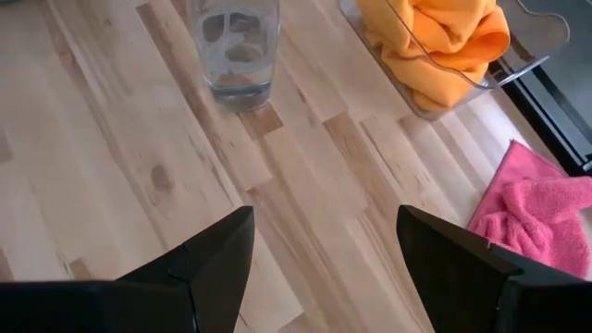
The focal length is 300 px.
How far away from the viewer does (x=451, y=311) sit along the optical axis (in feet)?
0.24

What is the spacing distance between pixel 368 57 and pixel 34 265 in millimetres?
453

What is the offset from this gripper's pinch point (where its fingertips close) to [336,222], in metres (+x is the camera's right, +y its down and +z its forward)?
(0.030, 0.045, 0.242)

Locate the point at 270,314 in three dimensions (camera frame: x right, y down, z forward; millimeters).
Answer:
(-33, 154, 313)

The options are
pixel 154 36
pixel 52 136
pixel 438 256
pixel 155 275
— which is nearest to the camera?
pixel 155 275

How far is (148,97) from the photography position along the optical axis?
0.35 meters

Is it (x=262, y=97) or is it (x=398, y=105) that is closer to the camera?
(x=262, y=97)

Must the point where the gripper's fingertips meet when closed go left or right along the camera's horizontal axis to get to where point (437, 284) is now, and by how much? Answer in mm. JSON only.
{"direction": "right", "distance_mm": 26}

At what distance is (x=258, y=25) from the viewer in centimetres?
24.3

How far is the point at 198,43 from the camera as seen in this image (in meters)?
0.26

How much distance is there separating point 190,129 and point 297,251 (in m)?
0.19

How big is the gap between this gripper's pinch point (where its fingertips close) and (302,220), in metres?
0.24

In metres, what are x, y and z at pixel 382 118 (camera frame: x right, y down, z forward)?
(0.107, -0.065, 0.397)

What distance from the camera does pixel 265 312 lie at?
0.31 metres

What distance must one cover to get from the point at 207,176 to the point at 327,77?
0.20m

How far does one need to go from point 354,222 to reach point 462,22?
0.26m

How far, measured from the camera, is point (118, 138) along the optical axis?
1.104 ft

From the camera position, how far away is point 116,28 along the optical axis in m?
0.37

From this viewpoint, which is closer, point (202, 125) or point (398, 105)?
point (202, 125)

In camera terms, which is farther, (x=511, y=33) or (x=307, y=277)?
(x=511, y=33)

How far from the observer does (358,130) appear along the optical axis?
38.7 cm

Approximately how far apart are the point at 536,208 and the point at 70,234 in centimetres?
52.6

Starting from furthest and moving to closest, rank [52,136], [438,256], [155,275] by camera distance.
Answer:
[52,136] → [438,256] → [155,275]

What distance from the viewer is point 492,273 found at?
0.199 ft

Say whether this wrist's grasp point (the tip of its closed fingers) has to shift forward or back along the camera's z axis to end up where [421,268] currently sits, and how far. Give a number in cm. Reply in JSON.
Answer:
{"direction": "back", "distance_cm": 2.1}

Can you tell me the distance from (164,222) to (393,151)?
0.939 feet

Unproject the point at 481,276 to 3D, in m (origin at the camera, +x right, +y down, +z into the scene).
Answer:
(0.038, 0.023, 0.064)
